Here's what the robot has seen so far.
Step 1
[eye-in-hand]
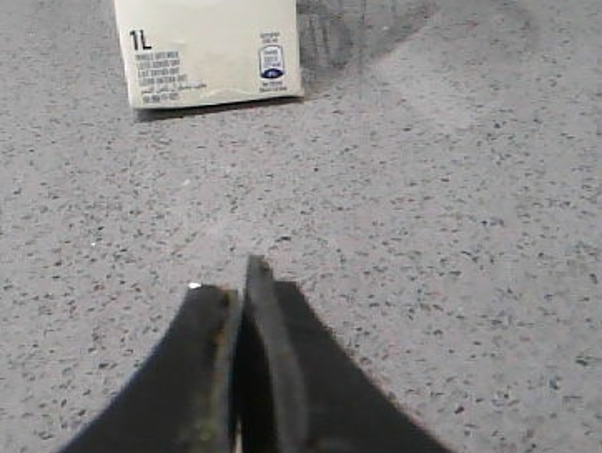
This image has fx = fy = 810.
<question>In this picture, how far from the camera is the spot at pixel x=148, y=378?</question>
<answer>8.8 centimetres</answer>
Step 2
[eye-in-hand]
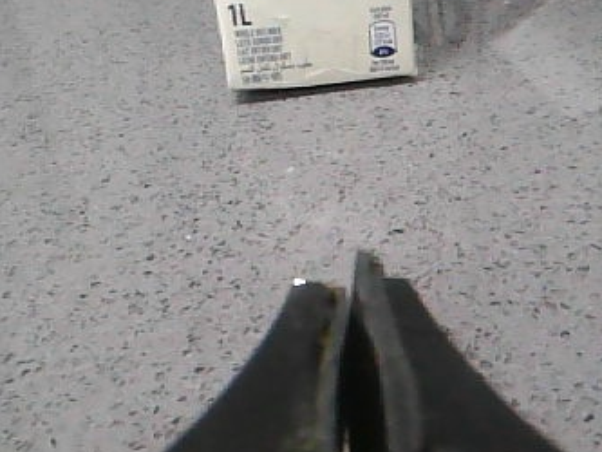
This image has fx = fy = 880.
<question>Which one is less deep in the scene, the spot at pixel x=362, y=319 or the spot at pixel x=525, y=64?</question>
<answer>the spot at pixel x=362, y=319</answer>
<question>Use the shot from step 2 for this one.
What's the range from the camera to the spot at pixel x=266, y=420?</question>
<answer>8.3 centimetres</answer>
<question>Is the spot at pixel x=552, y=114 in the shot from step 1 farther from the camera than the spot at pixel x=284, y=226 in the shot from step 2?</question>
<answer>yes</answer>
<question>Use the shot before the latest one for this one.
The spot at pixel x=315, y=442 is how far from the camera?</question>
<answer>7.6 centimetres</answer>
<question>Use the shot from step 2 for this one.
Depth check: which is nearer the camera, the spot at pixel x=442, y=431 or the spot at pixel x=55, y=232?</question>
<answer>the spot at pixel x=442, y=431</answer>
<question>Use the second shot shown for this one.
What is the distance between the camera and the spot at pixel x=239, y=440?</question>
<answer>7.9 centimetres</answer>
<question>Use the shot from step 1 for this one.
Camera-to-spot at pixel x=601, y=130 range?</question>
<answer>30.1 centimetres</answer>
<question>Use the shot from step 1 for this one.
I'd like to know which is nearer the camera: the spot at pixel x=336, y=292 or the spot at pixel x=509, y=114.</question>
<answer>the spot at pixel x=336, y=292</answer>
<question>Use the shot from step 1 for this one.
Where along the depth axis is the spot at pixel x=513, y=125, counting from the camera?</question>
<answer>30.9 centimetres</answer>
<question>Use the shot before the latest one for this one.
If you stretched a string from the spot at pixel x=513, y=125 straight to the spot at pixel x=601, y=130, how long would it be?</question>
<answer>3.0 centimetres</answer>
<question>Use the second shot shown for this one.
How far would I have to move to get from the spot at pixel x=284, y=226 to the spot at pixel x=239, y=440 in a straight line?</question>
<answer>18.8 centimetres</answer>
